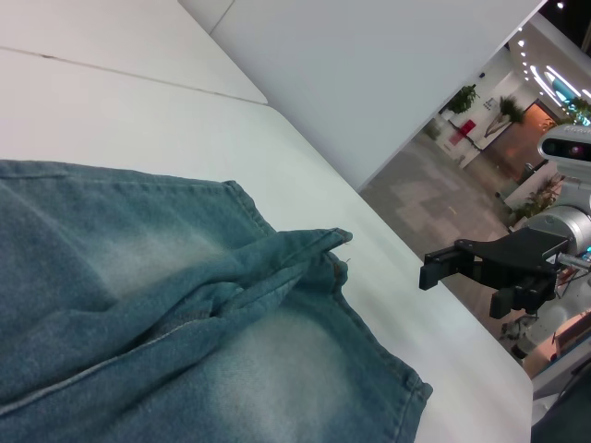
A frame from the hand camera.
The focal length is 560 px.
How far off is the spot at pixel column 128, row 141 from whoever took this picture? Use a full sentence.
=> The distance from the camera to the spot at pixel column 128, row 141 is 49.8 cm.
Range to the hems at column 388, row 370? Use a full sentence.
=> The hems at column 388, row 370 appears at a camera distance of 50.6 cm.
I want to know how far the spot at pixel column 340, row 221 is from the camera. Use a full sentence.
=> The distance between the lens and the spot at pixel column 340, row 221 is 73.0 cm.
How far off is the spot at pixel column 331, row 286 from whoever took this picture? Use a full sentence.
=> The distance from the camera to the spot at pixel column 331, row 286 is 52.4 cm.
